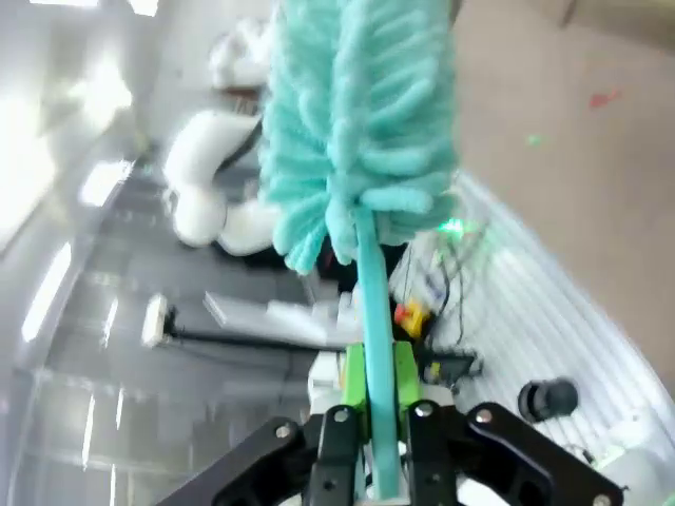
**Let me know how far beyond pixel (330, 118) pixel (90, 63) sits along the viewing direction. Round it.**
2.3 metres

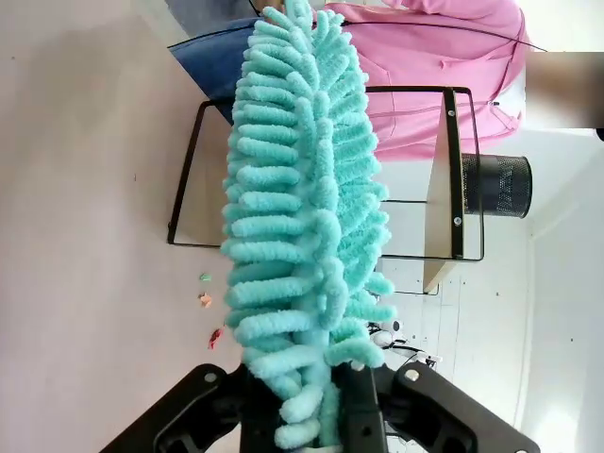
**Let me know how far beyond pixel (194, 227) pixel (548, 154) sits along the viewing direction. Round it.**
2.0 metres

